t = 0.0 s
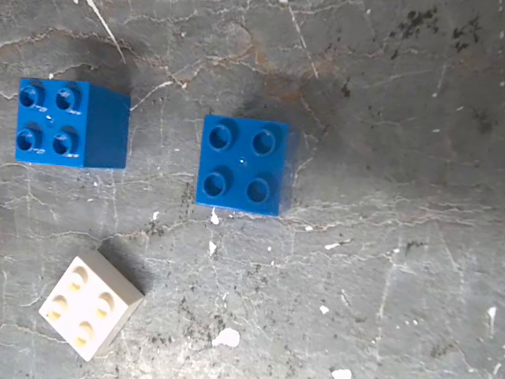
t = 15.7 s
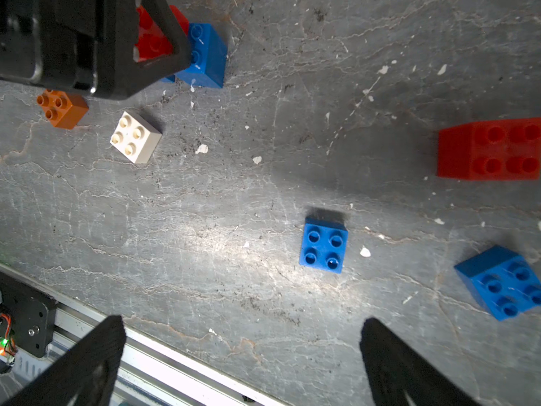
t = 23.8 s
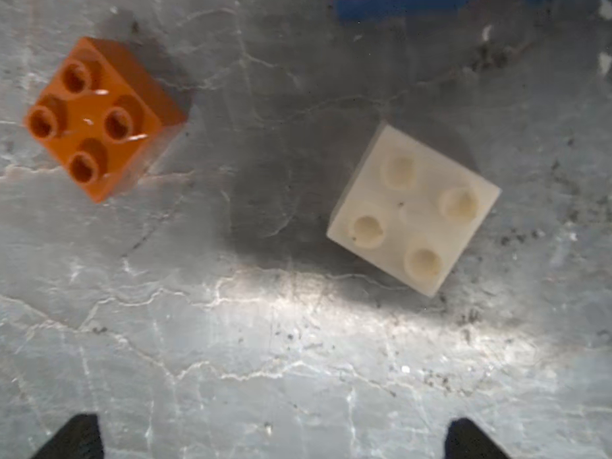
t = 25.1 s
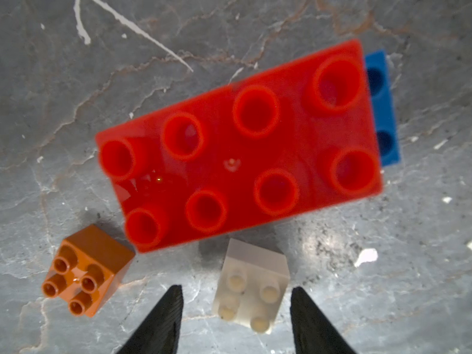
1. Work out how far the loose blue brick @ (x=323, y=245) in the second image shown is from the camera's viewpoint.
About 18.3 cm
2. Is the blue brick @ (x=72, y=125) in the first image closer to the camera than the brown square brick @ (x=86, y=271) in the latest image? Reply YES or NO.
NO
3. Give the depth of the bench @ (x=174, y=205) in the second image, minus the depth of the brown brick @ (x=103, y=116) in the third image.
11.5 cm
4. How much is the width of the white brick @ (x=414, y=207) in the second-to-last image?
About 3.2 cm
